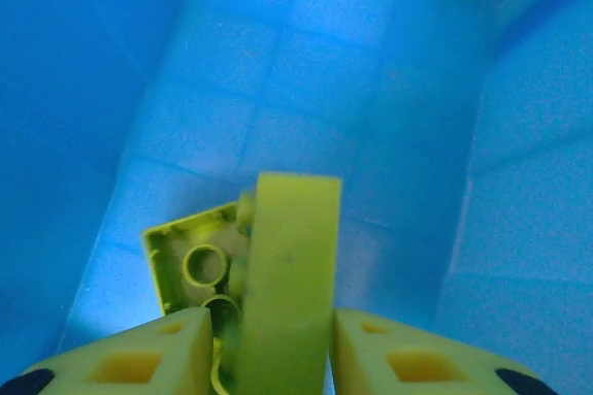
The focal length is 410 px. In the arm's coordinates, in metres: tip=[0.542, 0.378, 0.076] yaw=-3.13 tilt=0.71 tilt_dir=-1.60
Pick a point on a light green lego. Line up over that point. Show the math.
Light green lego: pixel (289, 277)
Going straight down, the gripper lands at: (270, 327)
Gap right in the picture ≈ 0.003 m
Gap up in the picture ≈ 0.011 m
Picture right, in the arm's axes = (cos(yaw), sin(yaw)) = (cos(-3.13), sin(-3.13)) = (-1.000, -0.012)
Picture up, in the arm's axes = (-sin(yaw), cos(yaw)) = (0.012, -1.000)
Move = gap right * picture right + gap up * picture up = 0.003 * (-1.000, -0.012) + 0.011 * (0.012, -1.000) = (-0.003, -0.011) m
Target = tip + move = (0.542, 0.378) + (-0.003, -0.011) = (0.539, 0.367) m
Distance to move = sqrt((-0.003)^2 + (-0.011)^2) = 0.011 m
Lined up to begin with (within 0.02 m)? 0.011 < 0.02, so yes
